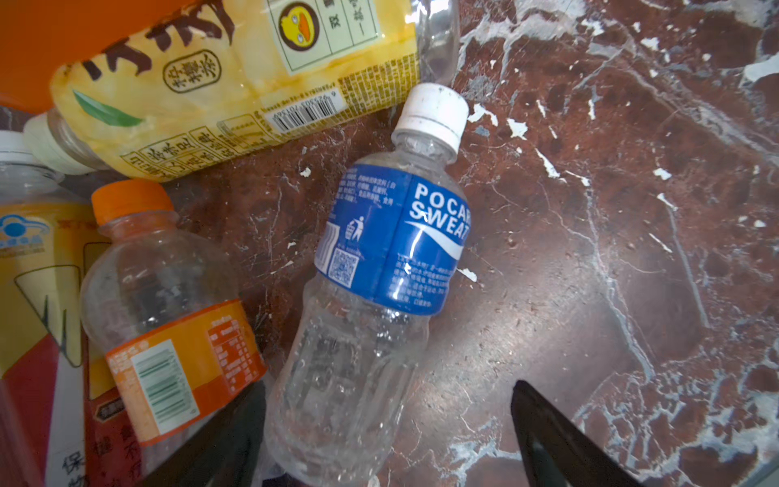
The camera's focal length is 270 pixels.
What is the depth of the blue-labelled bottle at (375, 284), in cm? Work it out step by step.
Actual size ≈ 5.5 cm
Endpoints: (315, 263), (441, 308)
Apparent size = sqrt((441 - 315)^2 + (308 - 263)^2) = 134 px
Distance = focal length * actual size / apparent size = 270 * 5.5 / 134 = 11.1 cm
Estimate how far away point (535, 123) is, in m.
0.157
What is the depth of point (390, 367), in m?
0.108
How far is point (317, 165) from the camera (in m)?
0.168
